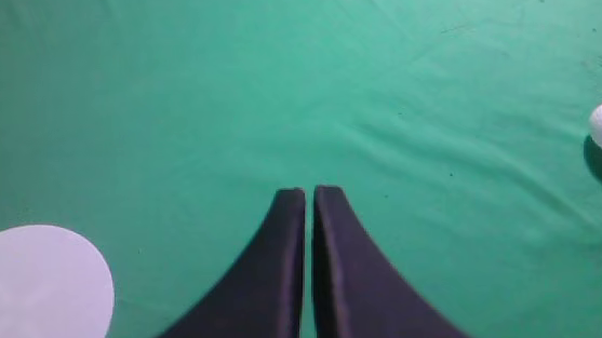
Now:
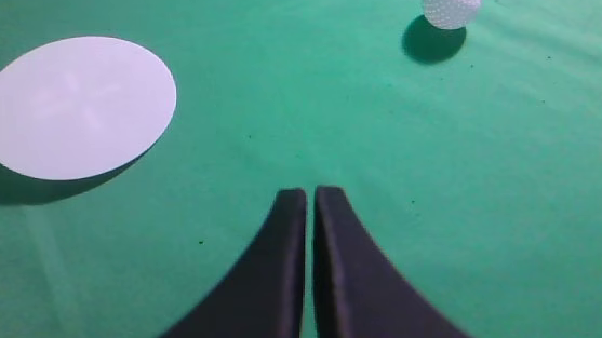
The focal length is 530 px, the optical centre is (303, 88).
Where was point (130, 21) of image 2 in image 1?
[44, 192]
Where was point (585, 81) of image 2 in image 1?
[483, 199]
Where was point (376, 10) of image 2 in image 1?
[292, 139]
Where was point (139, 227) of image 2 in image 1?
out of view
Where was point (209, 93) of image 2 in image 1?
[144, 274]
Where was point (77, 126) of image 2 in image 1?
out of view
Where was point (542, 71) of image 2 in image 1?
[446, 193]
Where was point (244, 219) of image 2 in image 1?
out of view
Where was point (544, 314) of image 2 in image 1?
out of view
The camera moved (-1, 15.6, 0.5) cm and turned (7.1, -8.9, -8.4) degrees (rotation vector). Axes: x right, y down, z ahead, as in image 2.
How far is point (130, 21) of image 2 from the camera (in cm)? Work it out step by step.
Same point in image 1: (44, 192)
Lens distortion: small
Corrected for the turn = (44, 192) rotated by (-7.1, 8.9, 8.4) degrees = (118, 221)
Parallax in y = 221 - 21 = 200 px
Pixels from centre = 221 - 88 = 133 px
Depth = (focal length × move down - pixels from centre × move ahead) / parallax = (530 × 15.6 - 133 × 0.5) / 200 = (8268 - 66.5) / 200 = 8201.5 / 200 = 41.0 cm
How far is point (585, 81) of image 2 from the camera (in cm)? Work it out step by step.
Same point in image 1: (483, 199)
Lens distortion: small
Corrected for the turn = (483, 199) rotated by (-7.1, 8.9, 8.4) degrees = (564, 315)
Parallax in y = 315 - 81 = 234 px
Pixels from centre = 315 - 88 = 227 px
Depth = (focal length × move down - pixels from centre × move ahead) / parallax = (530 × 15.6 - 227 × 0.5) / 234 = (8268 - 113.5) / 234 = 8154.5 / 234 = 34.8 cm
